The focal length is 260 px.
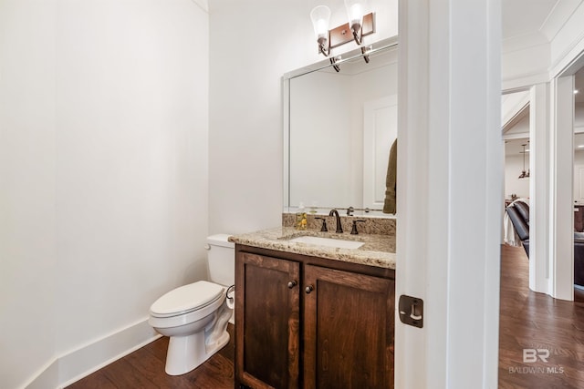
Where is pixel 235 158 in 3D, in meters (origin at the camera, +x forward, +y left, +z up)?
(2.24, 0.49, 0.31)

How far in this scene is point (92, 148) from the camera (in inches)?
64.4

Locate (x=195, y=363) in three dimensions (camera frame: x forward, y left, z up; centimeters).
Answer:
(165, 62, -108)

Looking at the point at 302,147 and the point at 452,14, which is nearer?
the point at 452,14

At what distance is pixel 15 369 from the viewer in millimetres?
1246

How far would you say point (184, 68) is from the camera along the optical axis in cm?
220

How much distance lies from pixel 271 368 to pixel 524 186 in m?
9.35

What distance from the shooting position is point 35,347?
135 cm

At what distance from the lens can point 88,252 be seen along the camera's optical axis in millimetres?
1625

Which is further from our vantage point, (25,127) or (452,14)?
(25,127)

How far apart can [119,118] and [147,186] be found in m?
0.50

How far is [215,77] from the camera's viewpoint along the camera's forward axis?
93.2 inches

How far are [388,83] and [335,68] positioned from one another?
0.40 metres

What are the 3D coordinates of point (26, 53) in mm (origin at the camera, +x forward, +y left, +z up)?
(1307, 1349, 720)

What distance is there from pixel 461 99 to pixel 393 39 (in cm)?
136

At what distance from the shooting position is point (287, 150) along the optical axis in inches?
77.9

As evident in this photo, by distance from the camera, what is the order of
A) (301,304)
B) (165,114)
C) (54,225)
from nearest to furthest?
(301,304) → (54,225) → (165,114)

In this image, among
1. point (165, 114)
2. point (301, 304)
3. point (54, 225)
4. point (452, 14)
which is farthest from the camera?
point (165, 114)

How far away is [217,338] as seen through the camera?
189 centimetres

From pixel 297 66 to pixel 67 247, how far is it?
1.92 meters

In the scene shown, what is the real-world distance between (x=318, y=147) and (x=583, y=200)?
8.39 m

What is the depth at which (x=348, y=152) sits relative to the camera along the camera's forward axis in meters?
1.81

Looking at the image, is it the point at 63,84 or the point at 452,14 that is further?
the point at 63,84
